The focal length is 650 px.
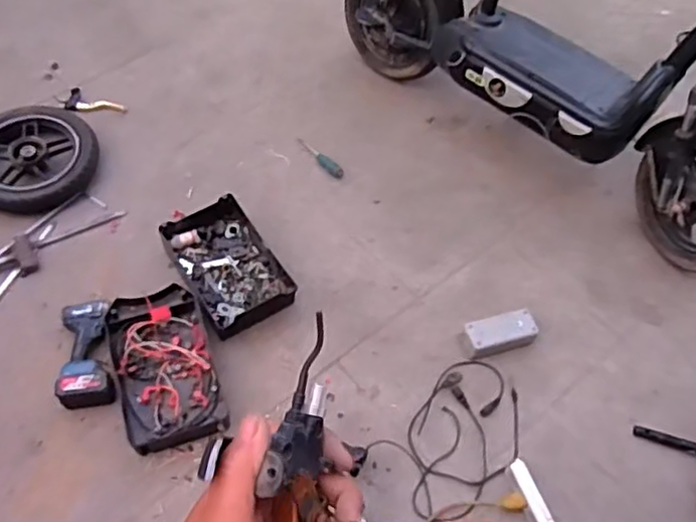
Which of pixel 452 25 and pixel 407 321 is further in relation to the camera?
pixel 452 25

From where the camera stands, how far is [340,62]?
2.048 m

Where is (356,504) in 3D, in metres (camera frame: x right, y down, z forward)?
(0.004, 0.130, 0.342)

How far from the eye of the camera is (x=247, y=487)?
0.976 feet

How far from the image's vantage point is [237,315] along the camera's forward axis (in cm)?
151.2

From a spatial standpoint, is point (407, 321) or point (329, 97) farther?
point (329, 97)

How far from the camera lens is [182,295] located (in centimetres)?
147.6

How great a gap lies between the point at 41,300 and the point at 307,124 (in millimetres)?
861

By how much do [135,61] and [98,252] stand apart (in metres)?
0.688

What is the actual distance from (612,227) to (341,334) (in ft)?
2.729

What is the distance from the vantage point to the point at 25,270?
1537mm

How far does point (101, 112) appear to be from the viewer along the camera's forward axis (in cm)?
182.2

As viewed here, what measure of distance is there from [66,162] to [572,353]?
1347mm

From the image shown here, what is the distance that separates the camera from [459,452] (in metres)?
1.386

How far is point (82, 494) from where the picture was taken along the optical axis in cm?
125.8

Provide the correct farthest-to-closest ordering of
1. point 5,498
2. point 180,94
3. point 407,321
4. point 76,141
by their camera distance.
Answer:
1. point 180,94
2. point 76,141
3. point 407,321
4. point 5,498

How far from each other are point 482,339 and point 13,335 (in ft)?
3.451

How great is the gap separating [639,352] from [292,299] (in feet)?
2.674

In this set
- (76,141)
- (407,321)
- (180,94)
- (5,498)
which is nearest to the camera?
(5,498)

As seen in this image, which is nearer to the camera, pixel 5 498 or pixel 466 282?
pixel 5 498

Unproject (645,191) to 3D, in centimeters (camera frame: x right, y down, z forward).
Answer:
(74.4, -17.2, 169.4)

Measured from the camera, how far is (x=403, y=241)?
5.493 ft

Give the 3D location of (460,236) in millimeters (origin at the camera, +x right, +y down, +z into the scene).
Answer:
(281, -59, 1668)
